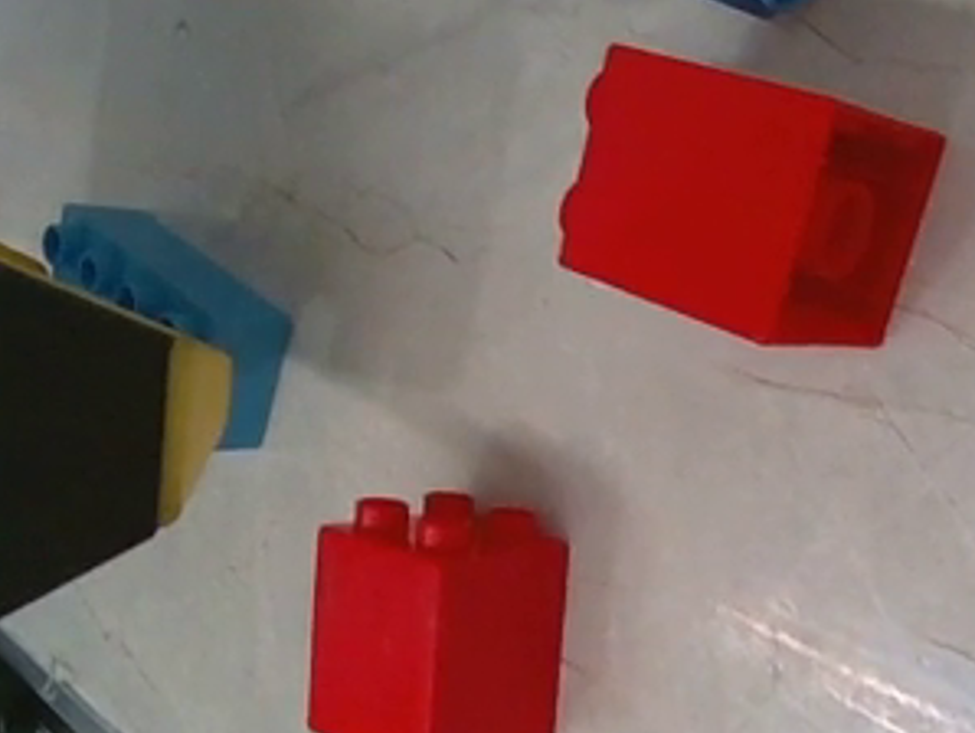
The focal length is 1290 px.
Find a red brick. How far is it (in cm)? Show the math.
Position in the image: (440, 636)
Opposite edges: (313, 628), (561, 644)
Apparent size = sqrt((561 - 313)^2 + (644 - 628)^2) = 249 px
Physical size: about 4.4 cm
Distance from the camera = focal length * physical size / apparent size = 1290 * 4.4 / 249 = 22.8 cm
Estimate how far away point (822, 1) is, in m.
0.19
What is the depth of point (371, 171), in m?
0.26
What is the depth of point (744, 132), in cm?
16.5
